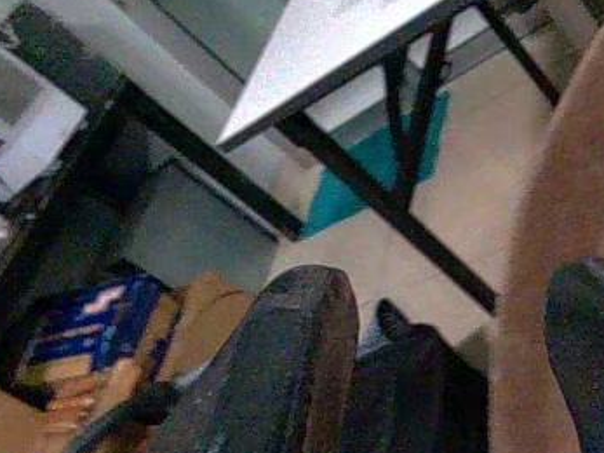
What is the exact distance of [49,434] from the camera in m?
1.254

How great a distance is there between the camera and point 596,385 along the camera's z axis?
0.078 metres

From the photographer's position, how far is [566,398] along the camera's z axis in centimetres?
7.6

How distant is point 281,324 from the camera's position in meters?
0.078

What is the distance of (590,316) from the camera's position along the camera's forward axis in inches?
3.04

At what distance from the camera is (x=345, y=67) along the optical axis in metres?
0.785

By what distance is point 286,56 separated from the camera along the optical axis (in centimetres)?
96.7

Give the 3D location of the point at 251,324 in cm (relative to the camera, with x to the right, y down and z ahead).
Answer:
(-0.5, 1.1, 8.1)

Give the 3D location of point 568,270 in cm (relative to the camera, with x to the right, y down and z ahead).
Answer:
(2.9, 0.5, 7.3)

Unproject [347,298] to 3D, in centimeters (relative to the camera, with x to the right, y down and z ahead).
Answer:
(0.7, 1.0, 10.1)

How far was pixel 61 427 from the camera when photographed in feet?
4.071

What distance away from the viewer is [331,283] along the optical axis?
0.092 metres
